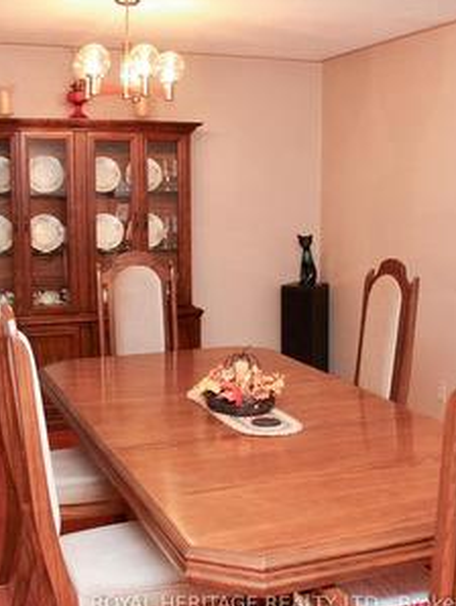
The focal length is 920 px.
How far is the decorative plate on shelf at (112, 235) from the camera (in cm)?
566.4
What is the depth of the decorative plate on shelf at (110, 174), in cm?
562.9
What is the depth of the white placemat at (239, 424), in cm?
276.2
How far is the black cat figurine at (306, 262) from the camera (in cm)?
631.6
